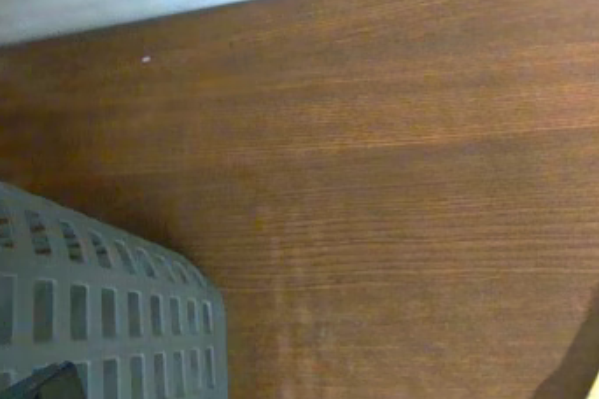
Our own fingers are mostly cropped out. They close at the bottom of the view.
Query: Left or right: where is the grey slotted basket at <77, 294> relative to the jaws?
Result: left
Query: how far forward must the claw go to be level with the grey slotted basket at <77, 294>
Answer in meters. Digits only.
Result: 0.167
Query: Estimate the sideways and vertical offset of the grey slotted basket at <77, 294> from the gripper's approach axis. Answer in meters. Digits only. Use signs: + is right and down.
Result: -0.150, 0.104
